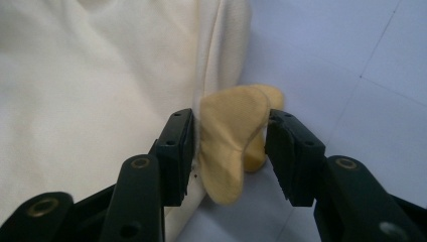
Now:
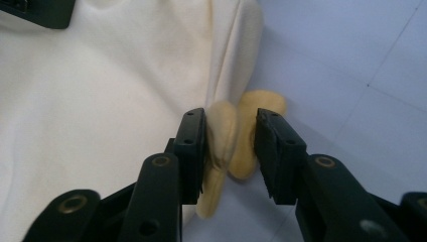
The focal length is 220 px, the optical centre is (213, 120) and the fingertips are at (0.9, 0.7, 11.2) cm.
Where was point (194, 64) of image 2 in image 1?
[186, 59]
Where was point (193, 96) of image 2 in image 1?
[183, 94]
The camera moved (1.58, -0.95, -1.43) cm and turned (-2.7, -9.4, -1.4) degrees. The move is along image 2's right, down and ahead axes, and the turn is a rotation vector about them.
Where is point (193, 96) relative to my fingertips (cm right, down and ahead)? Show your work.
Match in image 1: (183, 94)
Lens distortion: small
With the camera's turn undone = (183, 94) rotated by (2.7, 9.4, 1.4) degrees = (220, 83)
Parallax in x = 220 - 193 = 27 px
Pixels from centre = 220 - 213 = 7 px
Depth = (focal length * move right - pixels from centre * move ahead) / parallax = (220 * 1.58 - 7 * (-1.43)) / 27 = (347.6 - (-10.01)) / 27 = 357.61 / 27 = 13.2 cm
Right of the camera = (x - centre x) * depth / focal length = (193 - 213) * 13.2 / 220 = -1.2 cm
Down from the camera = (y - centre y) * depth / focal length = (96 - 120) * 13.2 / 220 = -1.4 cm
From the fingertips = (right, down, depth) - fingertips = (-1.2, -1.4, 13.2) - (0.9, 0.7, 11.2) = (-2.1, -2.1, 2.0) cm
Is that point where the fingertips would close? no
